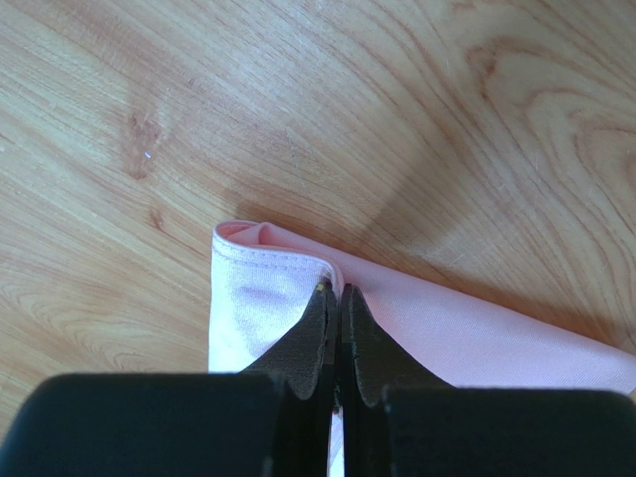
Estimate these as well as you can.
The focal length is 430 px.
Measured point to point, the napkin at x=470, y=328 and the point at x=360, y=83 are 10 cm apart.
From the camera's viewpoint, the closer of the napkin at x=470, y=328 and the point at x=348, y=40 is the point at x=348, y=40.
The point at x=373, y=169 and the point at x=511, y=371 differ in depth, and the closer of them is the point at x=373, y=169.
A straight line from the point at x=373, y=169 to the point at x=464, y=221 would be 4 cm long.
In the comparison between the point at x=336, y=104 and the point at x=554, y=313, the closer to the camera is the point at x=336, y=104.
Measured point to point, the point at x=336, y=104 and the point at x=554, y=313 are 11 cm apart.
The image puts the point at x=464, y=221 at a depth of 14 cm.
